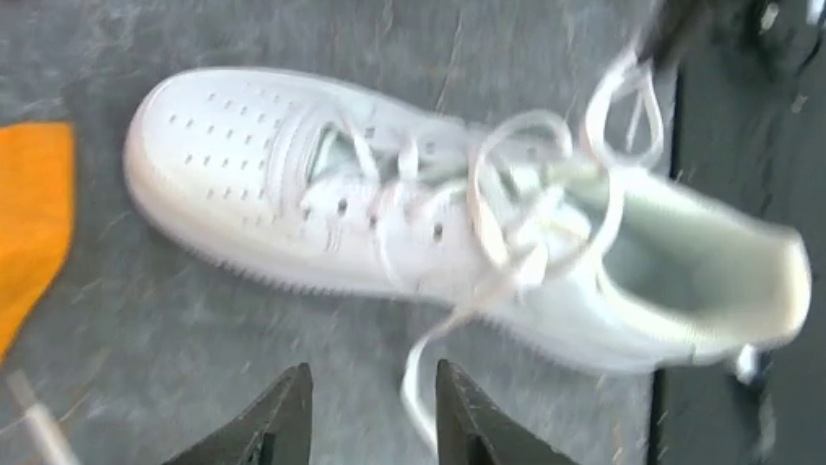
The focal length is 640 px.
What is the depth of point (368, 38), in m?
0.338
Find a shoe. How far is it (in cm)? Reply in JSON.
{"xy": [303, 182], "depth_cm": 25.0}
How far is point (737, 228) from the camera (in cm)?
25.6
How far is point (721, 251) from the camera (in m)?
0.266
